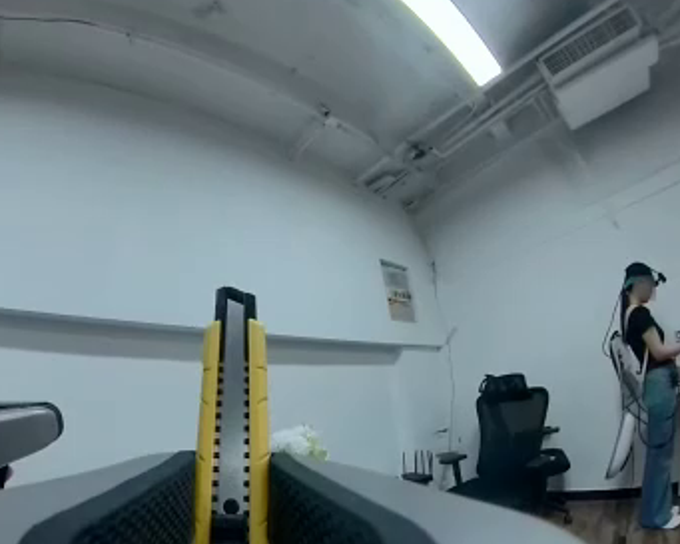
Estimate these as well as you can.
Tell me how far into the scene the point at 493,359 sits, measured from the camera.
2709 mm.

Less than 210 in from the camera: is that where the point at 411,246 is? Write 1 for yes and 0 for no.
1

